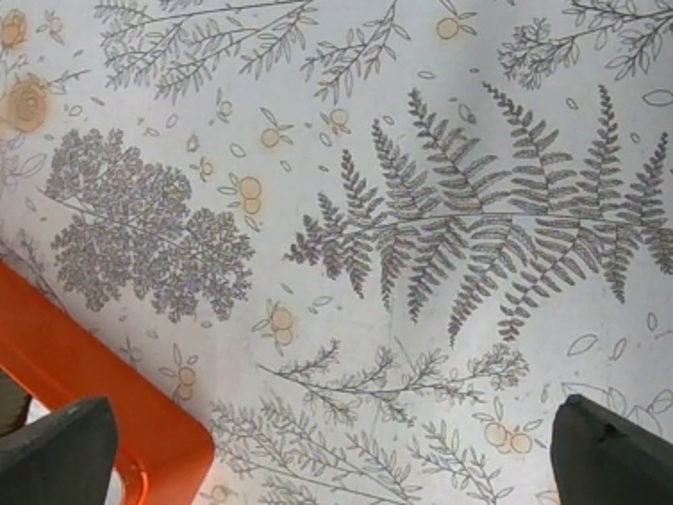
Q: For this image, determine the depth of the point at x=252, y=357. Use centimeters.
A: It's roughly 35.2 centimeters from the lens.
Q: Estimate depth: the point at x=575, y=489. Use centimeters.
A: 13.1 centimeters or so.
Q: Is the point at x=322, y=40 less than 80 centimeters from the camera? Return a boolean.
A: True
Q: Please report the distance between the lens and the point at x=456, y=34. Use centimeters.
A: Somewhere near 30.6 centimeters.
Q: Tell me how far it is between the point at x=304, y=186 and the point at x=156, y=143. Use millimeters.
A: I'd say 82 millimeters.
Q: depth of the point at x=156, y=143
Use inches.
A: Approximately 14.5 inches.
